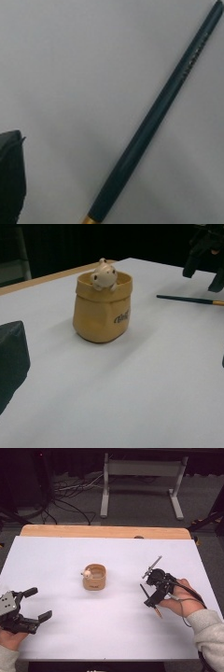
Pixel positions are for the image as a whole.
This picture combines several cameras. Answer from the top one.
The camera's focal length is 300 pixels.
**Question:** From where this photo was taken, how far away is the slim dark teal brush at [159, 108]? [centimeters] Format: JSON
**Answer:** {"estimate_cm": 13.3}

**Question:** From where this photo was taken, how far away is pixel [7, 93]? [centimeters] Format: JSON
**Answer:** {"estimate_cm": 13.4}

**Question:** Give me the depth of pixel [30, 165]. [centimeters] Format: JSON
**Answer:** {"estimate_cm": 13.5}

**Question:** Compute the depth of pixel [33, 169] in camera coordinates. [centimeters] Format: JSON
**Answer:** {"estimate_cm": 13.5}

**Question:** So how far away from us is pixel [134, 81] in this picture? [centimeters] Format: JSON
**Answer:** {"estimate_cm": 13.5}

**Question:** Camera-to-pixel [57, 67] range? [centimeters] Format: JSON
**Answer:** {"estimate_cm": 13.4}

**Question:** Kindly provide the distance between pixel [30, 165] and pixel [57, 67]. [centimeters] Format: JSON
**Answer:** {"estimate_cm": 4.6}

